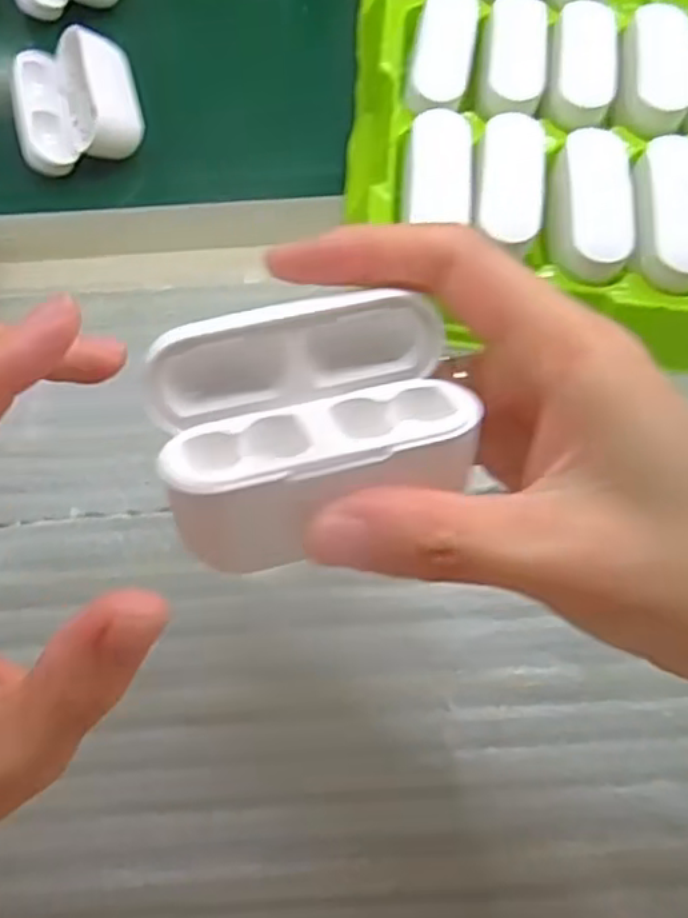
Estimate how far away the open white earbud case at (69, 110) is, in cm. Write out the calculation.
Edge pixels: (70, 26), (70, 173)
Real size ≈ 6.7 cm
Size in the image = 173 - 26 = 147 px
Focal length ≈ 820 px
Distance = focal length × real size / size in the image = 820 × 6.7 / 147 = 37.4 cm
